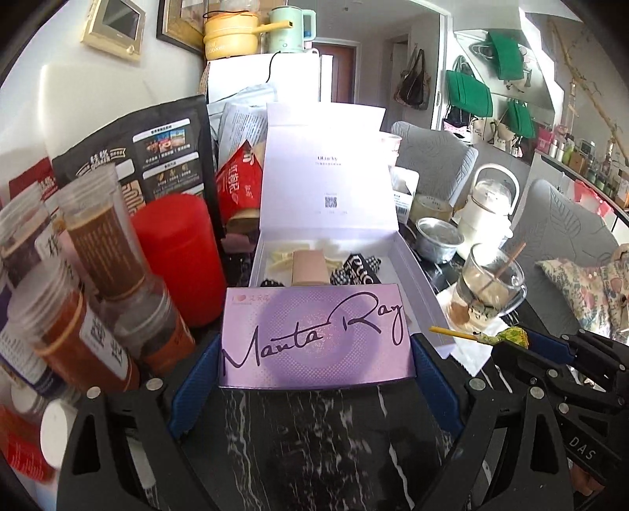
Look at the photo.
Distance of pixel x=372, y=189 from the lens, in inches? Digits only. 15.2
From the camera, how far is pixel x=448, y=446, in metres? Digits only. 0.170
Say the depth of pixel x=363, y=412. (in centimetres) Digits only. 21.3
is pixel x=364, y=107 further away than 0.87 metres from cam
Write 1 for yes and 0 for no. 0
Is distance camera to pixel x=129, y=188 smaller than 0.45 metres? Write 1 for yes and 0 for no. 1
